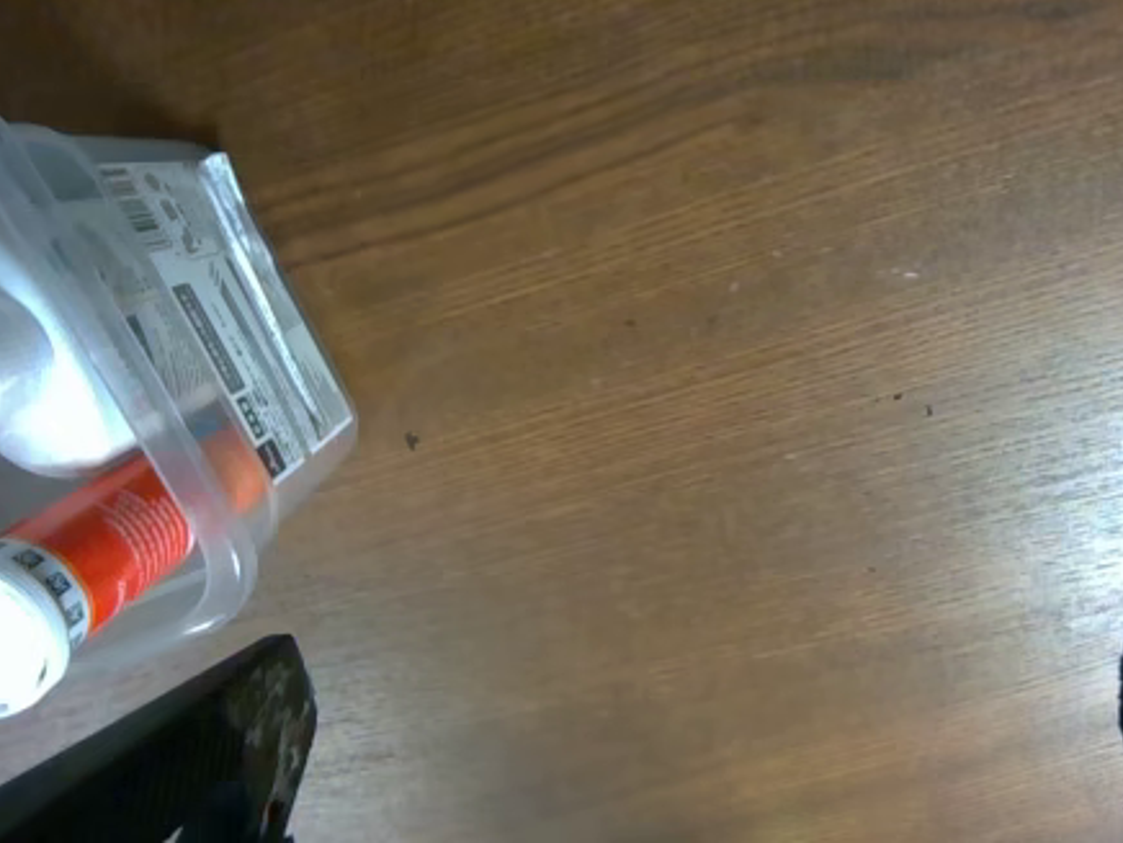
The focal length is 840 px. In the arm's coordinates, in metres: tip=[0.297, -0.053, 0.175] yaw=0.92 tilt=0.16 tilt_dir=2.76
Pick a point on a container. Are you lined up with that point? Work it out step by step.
Container: pixel (91, 344)
Where the gripper would land: (710, 330)
Offset right in the image ≈ -0.133 m
Offset up in the image ≈ 0.017 m
Image right, in the arm's axes = (cos(yaw), sin(yaw)) = (cos(0.92), sin(0.92)) = (0.606, 0.796)
Image up, in the arm's axes = (-sin(yaw), cos(yaw)) = (-0.796, 0.606)
Move = offset right × image right + offset up × image up = -0.133 × (0.606, 0.796) + 0.017 × (-0.796, 0.606) = (-0.094, -0.096) m
New position = tip + move = (0.297, -0.053) + (-0.094, -0.096) = (0.203, -0.149) m
Length of the move = √((-0.094)² + (-0.096)²) = 0.134 m
Lined up (within 0.02 m)? 0.134 ≥ 0.02, so no
